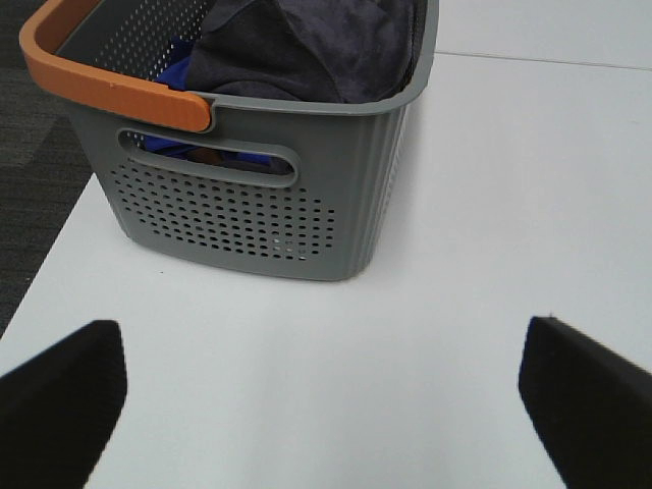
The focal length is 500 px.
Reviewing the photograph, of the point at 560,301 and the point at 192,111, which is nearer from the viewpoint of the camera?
the point at 192,111

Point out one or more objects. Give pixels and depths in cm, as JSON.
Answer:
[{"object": "dark charcoal towel", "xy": [307, 46], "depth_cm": 46.0}, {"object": "blue cloth", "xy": [174, 71], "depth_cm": 51.5}, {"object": "grey perforated basket", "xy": [256, 218], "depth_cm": 37.1}, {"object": "orange handle", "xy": [113, 86], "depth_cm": 28.9}]

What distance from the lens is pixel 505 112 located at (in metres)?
0.608

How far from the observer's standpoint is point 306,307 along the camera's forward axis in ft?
1.373

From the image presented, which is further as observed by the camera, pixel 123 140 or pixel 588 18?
pixel 588 18

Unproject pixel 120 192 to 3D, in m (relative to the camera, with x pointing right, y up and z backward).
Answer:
(-0.156, 0.023, -0.387)

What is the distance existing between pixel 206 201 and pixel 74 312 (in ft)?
0.495

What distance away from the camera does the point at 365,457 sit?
0.342m

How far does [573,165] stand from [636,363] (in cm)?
23.0

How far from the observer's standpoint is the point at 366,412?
0.363 metres

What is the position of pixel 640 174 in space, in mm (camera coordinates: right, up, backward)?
(338, 51, -542)

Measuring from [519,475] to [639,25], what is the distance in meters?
0.721

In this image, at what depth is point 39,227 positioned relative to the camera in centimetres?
132.6

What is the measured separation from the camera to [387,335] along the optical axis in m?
0.404

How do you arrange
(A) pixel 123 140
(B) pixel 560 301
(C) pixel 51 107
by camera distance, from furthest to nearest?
(C) pixel 51 107 → (B) pixel 560 301 → (A) pixel 123 140

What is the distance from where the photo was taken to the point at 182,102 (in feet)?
0.931

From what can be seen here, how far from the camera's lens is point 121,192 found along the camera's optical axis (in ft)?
1.267

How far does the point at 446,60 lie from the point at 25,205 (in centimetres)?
120.9
